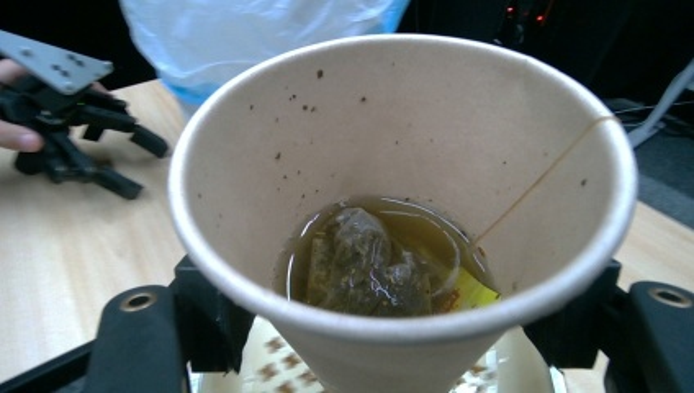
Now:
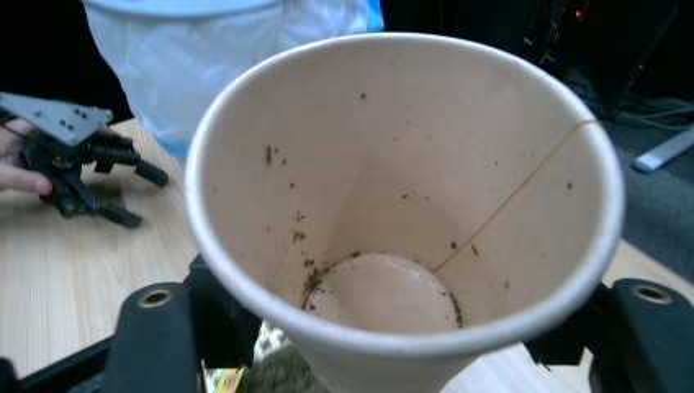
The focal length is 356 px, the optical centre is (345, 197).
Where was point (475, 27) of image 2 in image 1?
[447, 26]
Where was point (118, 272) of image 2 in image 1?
[118, 246]
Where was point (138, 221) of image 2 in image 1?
[137, 191]
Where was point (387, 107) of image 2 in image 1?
moved
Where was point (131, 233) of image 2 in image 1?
[129, 204]
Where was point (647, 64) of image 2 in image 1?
[602, 67]
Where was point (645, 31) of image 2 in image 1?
[601, 36]
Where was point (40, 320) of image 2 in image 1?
[25, 301]
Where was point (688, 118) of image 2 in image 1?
[639, 117]
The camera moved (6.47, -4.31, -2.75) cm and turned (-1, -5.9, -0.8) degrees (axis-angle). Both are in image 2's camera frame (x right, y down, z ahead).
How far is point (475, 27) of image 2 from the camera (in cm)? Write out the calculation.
Match in image 1: (447, 26)
Lens distortion: small
Without the rotation = (447, 26) rotated by (1, 5.9, 0.8) degrees = (492, 14)
Parallax in x = 492 − 475 = 17 px
Pixels from centre = 492 − 345 = 147 px
Depth = (focal length × move right − pixels from centre × move ahead) / parallax = (356 × 6.47 − 147 × (-2.75)) / 17 = (2303.32 − (-404.25)) / 17 = 2707.57 / 17 = 159.3 cm
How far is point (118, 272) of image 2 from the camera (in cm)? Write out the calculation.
Match in image 1: (118, 246)
Lens distortion: small
Without the rotation = (118, 246) rotated by (1, 5.9, 0.8) degrees = (166, 234)
Parallax in x = 166 − 118 = 48 px
Pixels from centre = 166 − 345 = -179 px
Depth = (focal length × move right − pixels from centre × move ahead) / parallax = (356 × 6.47 − (-179) × (-2.75)) / 48 = (2303.32 − 492.25) / 48 = 1811.07 / 48 = 37.7 cm
